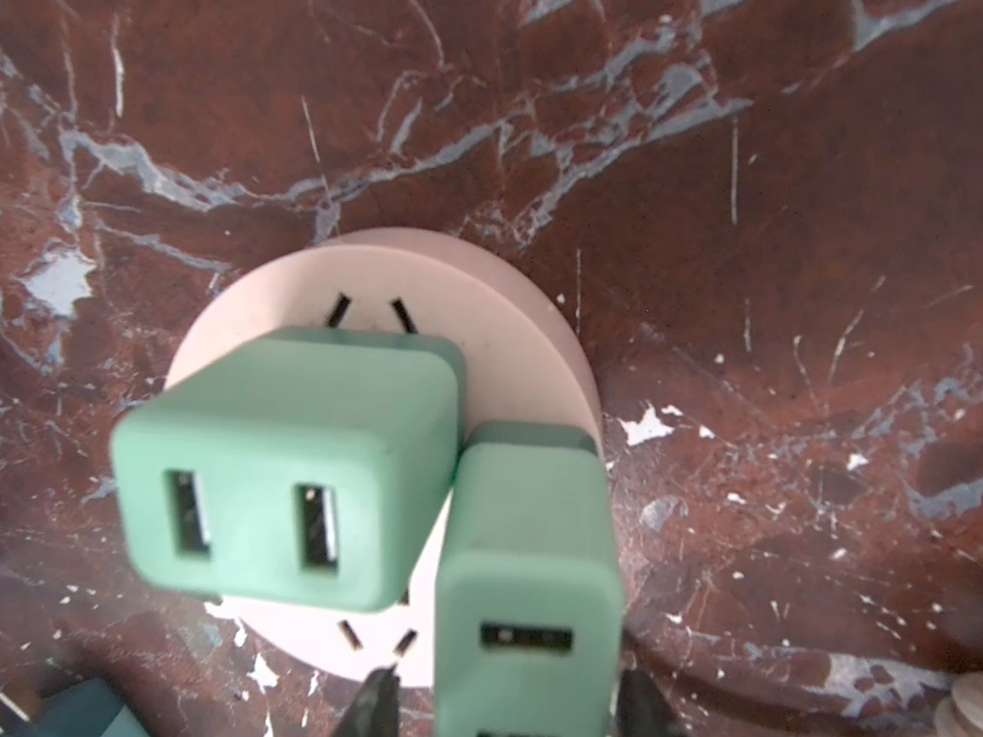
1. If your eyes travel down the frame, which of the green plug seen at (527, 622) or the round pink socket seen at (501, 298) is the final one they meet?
the green plug
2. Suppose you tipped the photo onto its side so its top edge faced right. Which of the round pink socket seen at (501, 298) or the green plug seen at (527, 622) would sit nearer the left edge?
the green plug
